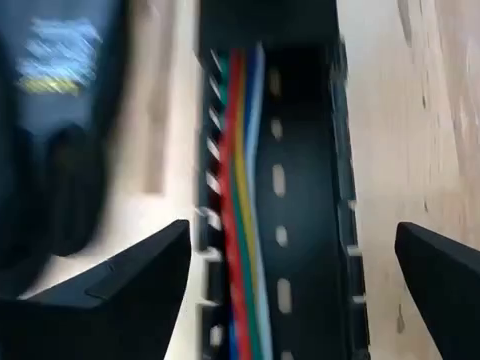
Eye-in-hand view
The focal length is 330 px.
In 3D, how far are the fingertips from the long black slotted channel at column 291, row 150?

about 45 millimetres

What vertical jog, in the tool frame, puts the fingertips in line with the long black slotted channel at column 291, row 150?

up: 21 millimetres

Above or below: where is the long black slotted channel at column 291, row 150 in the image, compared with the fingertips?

above

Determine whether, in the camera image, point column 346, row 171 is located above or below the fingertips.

above

